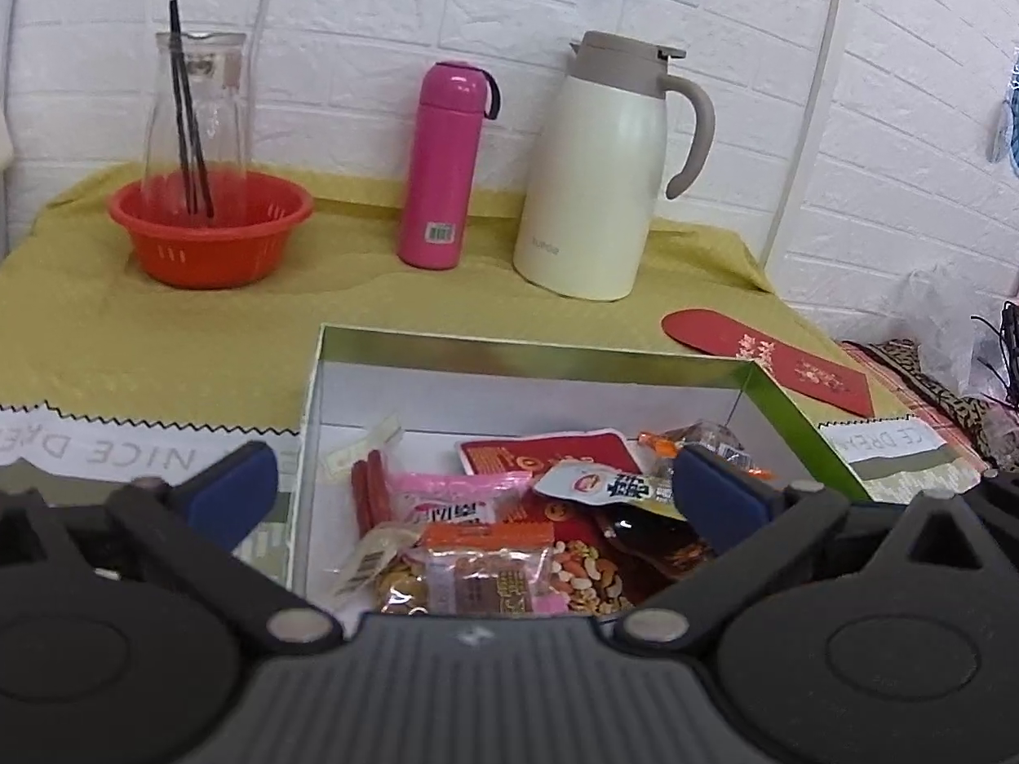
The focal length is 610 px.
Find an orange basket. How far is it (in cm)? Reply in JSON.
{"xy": [210, 232], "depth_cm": 42.7}
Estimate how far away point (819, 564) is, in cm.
7.6
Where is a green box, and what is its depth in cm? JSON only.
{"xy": [544, 351], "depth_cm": 34.7}
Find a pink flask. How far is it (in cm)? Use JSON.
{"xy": [442, 167], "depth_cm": 56.4}
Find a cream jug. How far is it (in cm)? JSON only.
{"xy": [601, 175], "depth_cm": 55.9}
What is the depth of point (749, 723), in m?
0.041
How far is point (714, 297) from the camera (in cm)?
67.1
